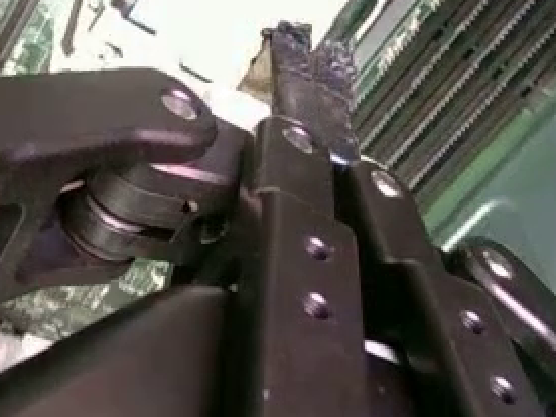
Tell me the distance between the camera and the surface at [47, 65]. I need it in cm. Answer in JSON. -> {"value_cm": 21.0}
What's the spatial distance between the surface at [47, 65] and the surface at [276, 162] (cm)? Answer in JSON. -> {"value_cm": 12.1}
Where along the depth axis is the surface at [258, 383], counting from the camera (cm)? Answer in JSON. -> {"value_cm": 7.0}
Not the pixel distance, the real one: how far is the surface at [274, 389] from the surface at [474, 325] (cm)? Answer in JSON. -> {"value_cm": 3.6}
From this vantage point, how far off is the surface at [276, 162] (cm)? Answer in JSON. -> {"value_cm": 11.1}
